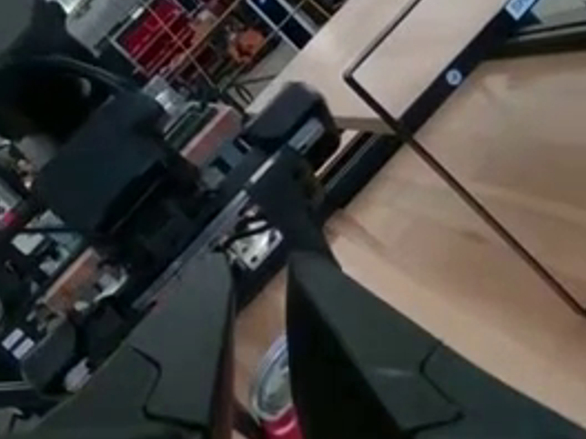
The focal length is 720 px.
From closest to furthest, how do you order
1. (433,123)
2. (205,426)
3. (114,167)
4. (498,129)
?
(205,426), (114,167), (498,129), (433,123)

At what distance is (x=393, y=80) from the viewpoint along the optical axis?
1.321ft

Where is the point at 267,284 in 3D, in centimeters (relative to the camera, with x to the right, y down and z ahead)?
(-3.0, 6.8, 77.6)

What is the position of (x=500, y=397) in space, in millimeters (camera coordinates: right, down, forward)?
(17, 15, 66)

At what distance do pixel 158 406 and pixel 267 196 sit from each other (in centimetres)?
25.6

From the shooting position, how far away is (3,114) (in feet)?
0.973

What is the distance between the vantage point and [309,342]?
0.300 ft

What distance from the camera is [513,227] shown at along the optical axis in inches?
20.12

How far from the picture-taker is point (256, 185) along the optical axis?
31.5cm

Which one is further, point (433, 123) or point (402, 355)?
point (433, 123)

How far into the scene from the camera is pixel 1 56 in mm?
280

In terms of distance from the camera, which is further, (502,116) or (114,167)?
(502,116)

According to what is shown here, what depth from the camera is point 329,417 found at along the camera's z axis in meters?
0.087

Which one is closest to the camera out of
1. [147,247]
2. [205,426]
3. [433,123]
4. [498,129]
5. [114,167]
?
[205,426]

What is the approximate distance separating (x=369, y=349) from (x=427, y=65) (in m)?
0.324

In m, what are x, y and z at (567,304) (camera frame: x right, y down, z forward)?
(0.145, 0.045, 0.415)

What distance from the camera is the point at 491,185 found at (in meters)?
0.579

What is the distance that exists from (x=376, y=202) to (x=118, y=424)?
0.675 m

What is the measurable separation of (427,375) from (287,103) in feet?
0.856

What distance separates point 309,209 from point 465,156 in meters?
0.360

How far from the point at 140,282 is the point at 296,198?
0.078m

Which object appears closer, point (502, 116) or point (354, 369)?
point (354, 369)

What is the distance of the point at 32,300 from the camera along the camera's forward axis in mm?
2149
